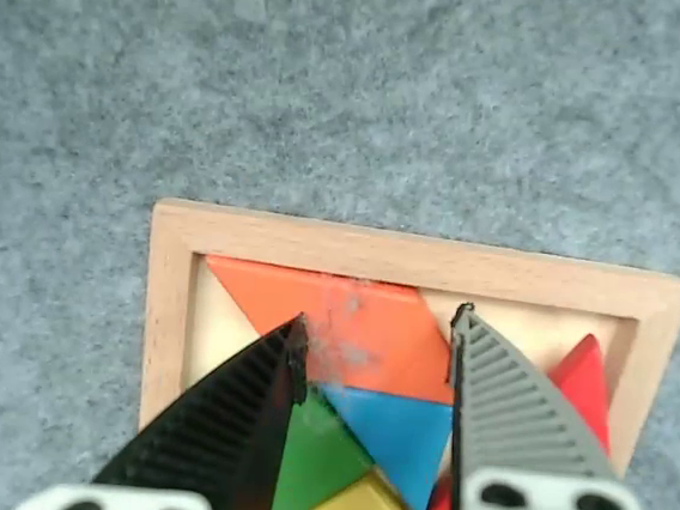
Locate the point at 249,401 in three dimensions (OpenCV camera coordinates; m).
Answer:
(-0.017, 0.027, 0.101)

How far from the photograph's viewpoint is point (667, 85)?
11.6 centimetres

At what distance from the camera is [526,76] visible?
11.5 centimetres

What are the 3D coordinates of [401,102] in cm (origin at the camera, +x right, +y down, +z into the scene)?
(1.3, -3.3, 11.7)

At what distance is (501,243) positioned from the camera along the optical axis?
0.126 metres

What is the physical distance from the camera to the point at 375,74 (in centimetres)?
11.5

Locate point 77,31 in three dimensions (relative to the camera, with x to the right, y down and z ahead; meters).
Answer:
(-0.055, -0.046, 0.112)

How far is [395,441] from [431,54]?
8.9 cm

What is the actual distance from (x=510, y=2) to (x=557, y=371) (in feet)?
0.263

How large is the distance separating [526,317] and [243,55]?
87mm

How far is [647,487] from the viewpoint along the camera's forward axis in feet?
0.481

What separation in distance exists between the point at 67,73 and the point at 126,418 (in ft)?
0.278

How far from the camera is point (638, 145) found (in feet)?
0.392

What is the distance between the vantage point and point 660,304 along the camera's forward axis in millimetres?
121

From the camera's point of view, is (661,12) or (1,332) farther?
(1,332)

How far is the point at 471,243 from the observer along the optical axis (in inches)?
4.90

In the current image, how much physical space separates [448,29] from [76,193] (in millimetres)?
89

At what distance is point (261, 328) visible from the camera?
0.126 m

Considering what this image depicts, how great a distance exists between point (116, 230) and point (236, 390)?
0.050 metres
